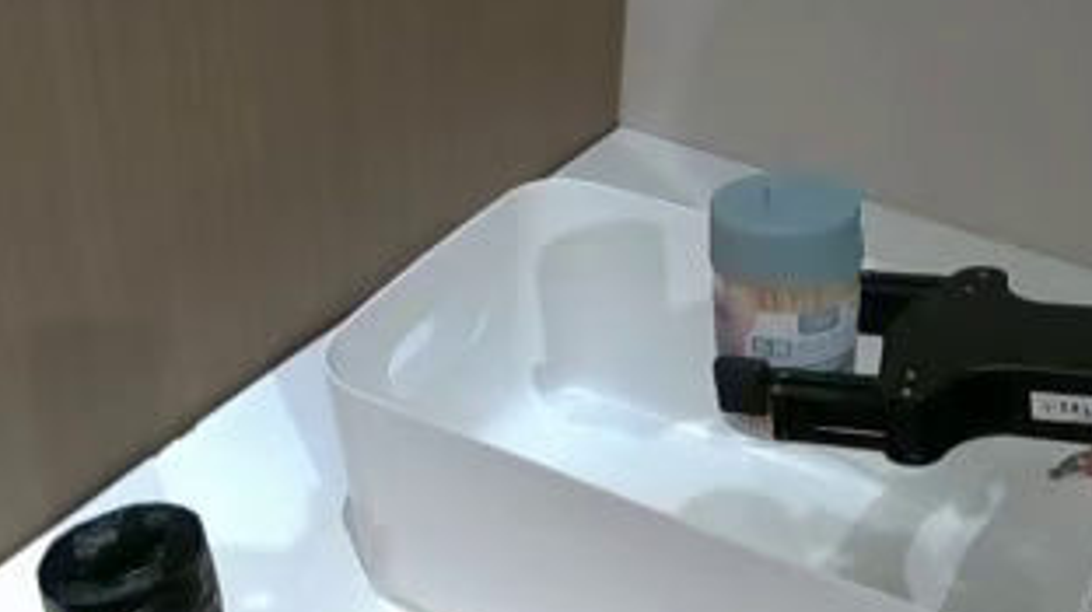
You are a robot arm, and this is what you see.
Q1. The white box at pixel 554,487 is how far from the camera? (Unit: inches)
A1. 19.4

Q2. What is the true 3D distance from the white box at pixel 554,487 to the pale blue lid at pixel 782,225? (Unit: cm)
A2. 12.6

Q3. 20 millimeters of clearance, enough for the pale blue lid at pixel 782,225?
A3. no

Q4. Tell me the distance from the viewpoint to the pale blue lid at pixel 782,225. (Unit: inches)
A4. 17.4

